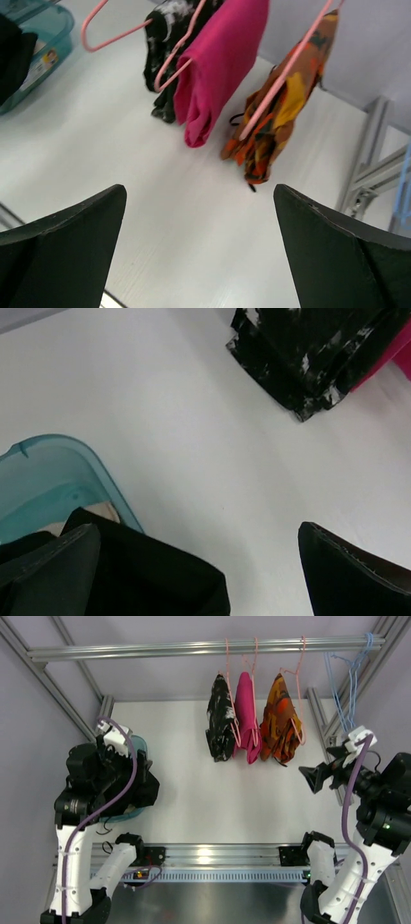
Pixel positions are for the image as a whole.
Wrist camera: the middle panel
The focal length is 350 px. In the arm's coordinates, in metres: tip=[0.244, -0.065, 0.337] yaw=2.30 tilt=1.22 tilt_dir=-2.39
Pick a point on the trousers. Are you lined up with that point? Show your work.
Trousers: at (164, 602)
Where the gripper would land if lowered vertically: (210, 579)
Offset right in the image ≈ -0.048 m
Offset up in the image ≈ -0.023 m
Image right, in the arm's axes = (cos(yaw), sin(yaw)) = (cos(2.30), sin(2.30)) = (-0.666, 0.746)
Image up, in the arm's axes = (-sin(yaw), cos(yaw)) = (-0.746, -0.666)
Move = offset right * image right + offset up * image up = -0.048 * (-0.666, 0.746) + (-0.023) * (-0.746, -0.666) = (0.049, -0.020) m
Goal = tip + move = (0.244, -0.065) + (0.049, -0.020) = (0.293, -0.085) m
Length of the move = sqrt(0.049^2 + (-0.020)^2) = 0.053 m
Lined up (within 0.02 m)? 0.053 >= 0.02, so no
